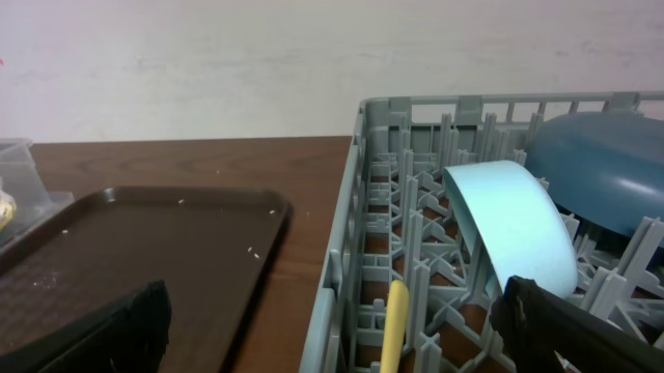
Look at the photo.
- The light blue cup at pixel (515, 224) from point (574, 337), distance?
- ~5.4 in
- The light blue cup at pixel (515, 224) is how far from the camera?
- ~7.5 in
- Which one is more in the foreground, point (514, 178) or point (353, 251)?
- point (514, 178)
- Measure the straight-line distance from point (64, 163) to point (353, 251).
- ~23.5 in
